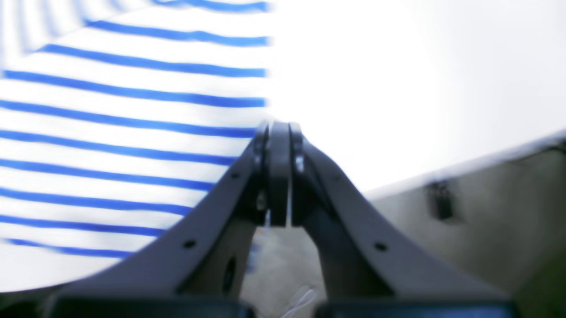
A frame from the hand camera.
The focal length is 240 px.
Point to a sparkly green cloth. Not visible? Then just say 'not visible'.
not visible
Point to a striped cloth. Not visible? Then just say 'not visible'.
(110, 133)
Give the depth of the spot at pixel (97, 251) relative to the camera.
148 mm.
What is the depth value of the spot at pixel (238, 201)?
73 mm.
